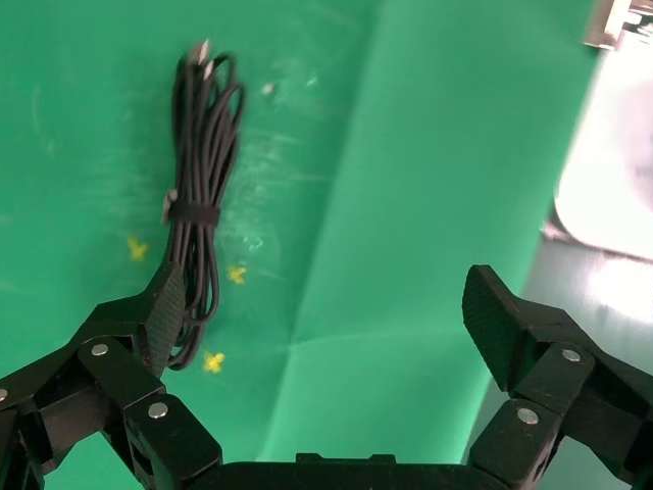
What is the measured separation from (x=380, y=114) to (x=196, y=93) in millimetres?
102

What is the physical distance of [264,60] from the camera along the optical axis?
0.231 metres

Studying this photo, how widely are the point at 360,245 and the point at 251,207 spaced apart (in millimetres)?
72

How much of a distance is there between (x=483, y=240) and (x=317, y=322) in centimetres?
11.9

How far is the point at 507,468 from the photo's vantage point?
0.246 ft

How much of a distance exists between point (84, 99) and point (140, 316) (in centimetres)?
14.9

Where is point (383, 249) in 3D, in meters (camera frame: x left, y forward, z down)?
(-0.035, 0.278, 0.003)

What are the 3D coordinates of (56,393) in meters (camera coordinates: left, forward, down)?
(0.060, 0.093, 0.033)

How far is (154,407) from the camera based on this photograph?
83 mm

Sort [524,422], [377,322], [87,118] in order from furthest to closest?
[377,322], [87,118], [524,422]

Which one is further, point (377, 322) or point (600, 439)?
point (377, 322)

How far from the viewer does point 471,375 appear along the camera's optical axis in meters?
0.316

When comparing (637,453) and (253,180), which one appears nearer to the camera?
(637,453)

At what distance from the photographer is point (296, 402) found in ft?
0.983

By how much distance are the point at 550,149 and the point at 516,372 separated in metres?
0.193

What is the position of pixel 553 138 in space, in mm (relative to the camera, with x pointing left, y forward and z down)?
(-134, 275, -64)

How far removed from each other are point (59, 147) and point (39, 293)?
3.19 inches

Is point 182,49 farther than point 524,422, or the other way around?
point 182,49

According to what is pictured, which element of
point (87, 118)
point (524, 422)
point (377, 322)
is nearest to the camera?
point (524, 422)

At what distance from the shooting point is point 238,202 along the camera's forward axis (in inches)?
9.85

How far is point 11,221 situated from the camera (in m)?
0.216

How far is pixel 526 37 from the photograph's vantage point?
25.7 cm

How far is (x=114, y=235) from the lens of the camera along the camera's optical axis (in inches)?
9.11
